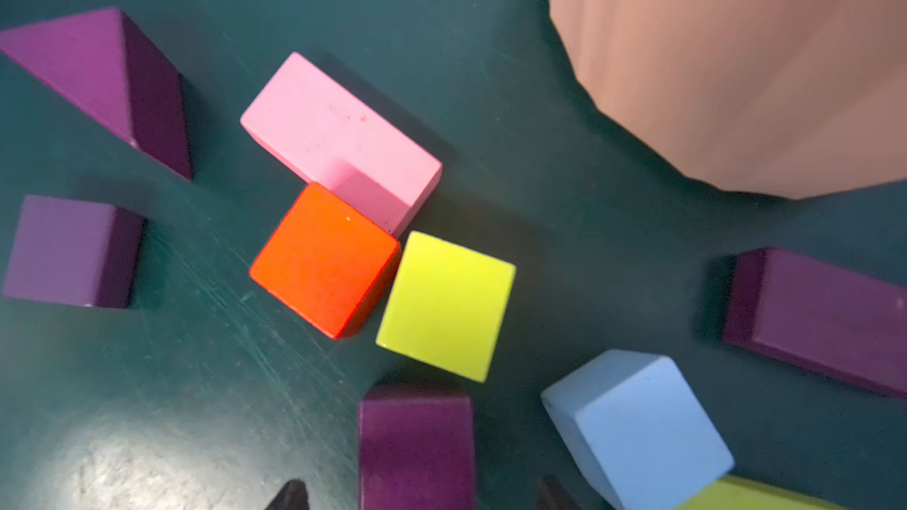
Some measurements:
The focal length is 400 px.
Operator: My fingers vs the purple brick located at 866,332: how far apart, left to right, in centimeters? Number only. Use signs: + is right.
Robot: 13.4
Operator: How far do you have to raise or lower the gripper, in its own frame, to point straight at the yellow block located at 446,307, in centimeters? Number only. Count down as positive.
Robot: -3.5
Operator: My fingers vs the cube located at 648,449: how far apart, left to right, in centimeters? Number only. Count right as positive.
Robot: 5.9
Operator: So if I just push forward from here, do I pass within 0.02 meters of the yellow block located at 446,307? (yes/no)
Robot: No.
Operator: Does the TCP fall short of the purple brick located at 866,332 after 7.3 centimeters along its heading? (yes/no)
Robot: No.
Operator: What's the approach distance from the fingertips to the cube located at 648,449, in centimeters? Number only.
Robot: 1.0
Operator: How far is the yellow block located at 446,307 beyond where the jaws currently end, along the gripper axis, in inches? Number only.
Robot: 1.1
